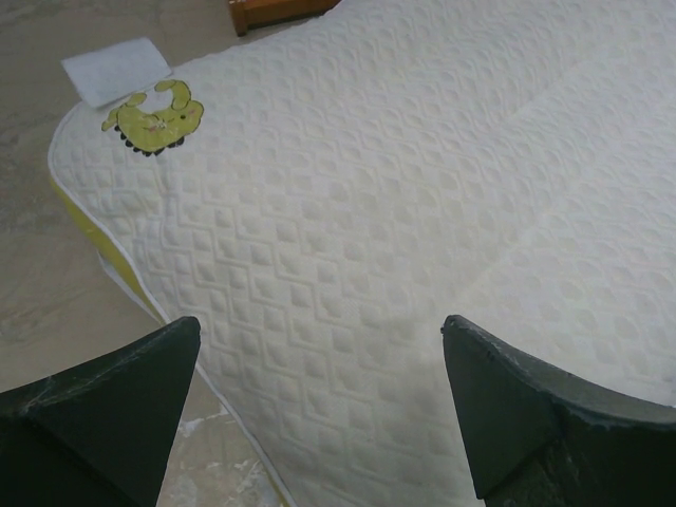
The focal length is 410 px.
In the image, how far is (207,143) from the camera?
0.21m

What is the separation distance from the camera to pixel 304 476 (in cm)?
17.4

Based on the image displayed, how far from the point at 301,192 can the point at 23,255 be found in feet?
0.76

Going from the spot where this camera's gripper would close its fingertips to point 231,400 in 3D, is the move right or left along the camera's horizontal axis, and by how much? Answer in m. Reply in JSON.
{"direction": "left", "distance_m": 0.042}

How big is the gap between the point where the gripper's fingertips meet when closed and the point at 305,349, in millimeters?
35

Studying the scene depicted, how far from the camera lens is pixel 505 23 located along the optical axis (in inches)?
10.15

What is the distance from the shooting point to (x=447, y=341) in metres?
0.14

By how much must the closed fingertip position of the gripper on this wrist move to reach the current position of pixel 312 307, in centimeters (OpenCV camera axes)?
(-0.6, -0.2, 3.5)

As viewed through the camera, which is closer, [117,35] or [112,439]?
[112,439]

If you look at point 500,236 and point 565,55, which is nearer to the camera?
point 500,236

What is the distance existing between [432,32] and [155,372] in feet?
0.82

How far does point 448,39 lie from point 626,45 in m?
0.12

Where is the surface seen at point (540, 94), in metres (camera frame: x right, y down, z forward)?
(0.119, -0.098, 0.245)

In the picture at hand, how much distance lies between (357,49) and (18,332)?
0.940 feet

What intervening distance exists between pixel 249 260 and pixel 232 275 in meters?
0.01

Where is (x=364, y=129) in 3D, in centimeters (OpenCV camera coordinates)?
(1.2, -6.9, 22.1)

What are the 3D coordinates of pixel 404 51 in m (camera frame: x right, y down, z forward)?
(0.037, -0.126, 0.250)

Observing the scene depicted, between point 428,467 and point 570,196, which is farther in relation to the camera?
point 570,196

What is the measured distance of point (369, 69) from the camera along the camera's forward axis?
243mm

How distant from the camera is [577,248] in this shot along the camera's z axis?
19.9 cm

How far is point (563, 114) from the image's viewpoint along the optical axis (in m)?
0.24

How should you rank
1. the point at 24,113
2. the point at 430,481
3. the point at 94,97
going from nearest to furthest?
1. the point at 430,481
2. the point at 94,97
3. the point at 24,113

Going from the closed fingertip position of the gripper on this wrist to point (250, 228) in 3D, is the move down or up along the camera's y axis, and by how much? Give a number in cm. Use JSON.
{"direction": "up", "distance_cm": 3.8}

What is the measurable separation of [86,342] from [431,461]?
23.0cm

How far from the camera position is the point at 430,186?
8.10 inches

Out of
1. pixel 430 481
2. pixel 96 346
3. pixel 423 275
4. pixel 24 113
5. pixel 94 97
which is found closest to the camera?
pixel 430 481

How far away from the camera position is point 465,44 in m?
0.25
